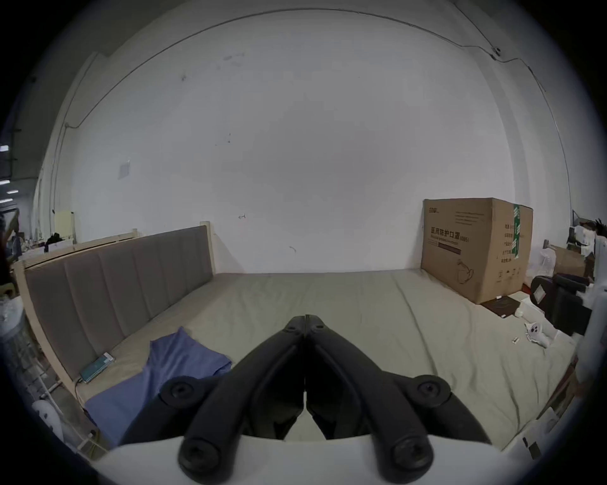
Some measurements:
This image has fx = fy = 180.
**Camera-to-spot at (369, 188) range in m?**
1.068 m

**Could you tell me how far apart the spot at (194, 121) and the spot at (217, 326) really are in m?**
1.443 m

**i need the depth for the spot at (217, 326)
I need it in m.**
0.572 m

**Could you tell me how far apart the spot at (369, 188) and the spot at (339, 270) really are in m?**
0.570 m

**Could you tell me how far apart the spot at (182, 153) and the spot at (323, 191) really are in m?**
1.121 m

